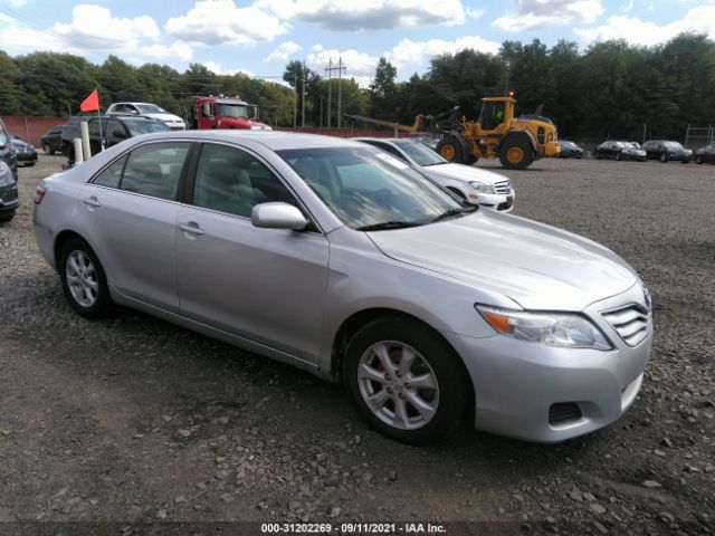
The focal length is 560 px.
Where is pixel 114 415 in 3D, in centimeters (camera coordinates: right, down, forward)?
(-139, 85, 320)

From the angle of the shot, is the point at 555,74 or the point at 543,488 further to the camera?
the point at 555,74

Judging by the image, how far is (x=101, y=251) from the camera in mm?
4207

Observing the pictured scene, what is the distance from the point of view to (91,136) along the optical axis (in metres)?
18.1

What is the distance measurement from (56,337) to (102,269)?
63cm

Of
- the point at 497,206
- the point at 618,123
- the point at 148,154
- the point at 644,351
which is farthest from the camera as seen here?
the point at 618,123

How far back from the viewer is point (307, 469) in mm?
2758

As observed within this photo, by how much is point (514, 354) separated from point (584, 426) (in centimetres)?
53

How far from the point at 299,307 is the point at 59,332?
7.91 ft

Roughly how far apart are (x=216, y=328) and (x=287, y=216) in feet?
3.32

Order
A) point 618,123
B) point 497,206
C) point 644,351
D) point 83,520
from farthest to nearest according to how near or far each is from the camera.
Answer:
point 618,123 → point 497,206 → point 644,351 → point 83,520

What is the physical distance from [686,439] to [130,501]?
2876 millimetres

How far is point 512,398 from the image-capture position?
2.52 metres

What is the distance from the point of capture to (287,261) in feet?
10.3

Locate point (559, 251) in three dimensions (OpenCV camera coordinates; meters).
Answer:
(1.15, -0.09, 3.20)

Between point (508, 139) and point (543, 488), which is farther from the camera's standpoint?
point (508, 139)

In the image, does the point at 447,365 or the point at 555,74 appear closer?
the point at 447,365

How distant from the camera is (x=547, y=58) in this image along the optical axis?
78.4 m

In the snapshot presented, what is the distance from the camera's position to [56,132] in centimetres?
2614

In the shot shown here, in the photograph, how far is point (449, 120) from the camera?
25.2 m

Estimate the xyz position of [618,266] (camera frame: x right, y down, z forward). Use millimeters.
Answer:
(1510, -10, 3229)

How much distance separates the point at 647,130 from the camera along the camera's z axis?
59688mm

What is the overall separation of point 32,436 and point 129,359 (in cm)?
99
